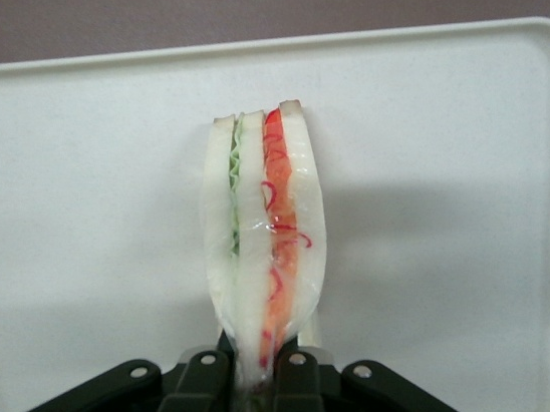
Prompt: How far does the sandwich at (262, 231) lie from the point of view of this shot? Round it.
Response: Depth: 15 cm.

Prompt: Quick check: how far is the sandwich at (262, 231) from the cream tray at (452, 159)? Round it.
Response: About 13 cm apart.

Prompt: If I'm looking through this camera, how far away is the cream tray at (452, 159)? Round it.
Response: 22 cm from the camera.

